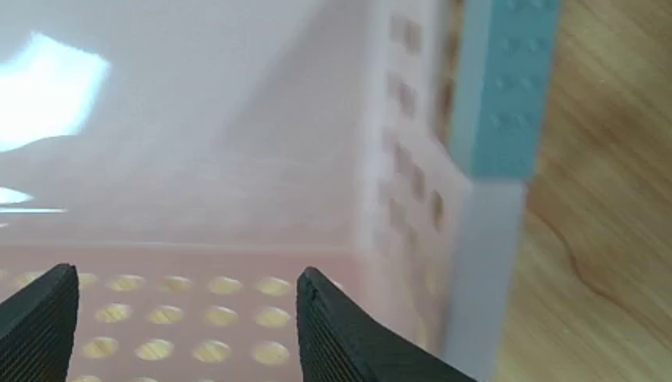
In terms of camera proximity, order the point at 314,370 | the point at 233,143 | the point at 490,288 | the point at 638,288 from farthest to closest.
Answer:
the point at 233,143 → the point at 638,288 → the point at 490,288 → the point at 314,370

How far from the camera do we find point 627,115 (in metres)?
0.174

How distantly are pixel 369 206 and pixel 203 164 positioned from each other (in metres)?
0.054

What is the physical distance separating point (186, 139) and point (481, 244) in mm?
108

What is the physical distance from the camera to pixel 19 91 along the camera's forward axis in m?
0.206

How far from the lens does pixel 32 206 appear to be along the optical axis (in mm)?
217

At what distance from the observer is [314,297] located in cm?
12.4

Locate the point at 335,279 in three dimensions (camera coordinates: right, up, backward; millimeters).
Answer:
(-1, -27, -211)

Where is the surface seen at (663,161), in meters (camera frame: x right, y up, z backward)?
(0.075, 0.007, -0.174)

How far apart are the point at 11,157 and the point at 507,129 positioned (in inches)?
6.40

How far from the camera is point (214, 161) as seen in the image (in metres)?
0.212

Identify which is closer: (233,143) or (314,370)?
(314,370)

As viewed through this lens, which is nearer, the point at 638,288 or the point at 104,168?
the point at 638,288

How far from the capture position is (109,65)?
0.203 m

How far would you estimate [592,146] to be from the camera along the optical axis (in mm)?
180

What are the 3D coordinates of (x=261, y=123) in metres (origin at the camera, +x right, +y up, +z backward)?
(-0.023, 0.021, -0.207)

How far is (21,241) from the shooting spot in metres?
0.219

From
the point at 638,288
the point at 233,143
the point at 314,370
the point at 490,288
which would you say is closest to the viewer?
the point at 314,370

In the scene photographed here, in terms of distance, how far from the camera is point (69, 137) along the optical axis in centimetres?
21.0

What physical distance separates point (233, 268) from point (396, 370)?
4.97 inches

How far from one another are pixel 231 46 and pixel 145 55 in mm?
27
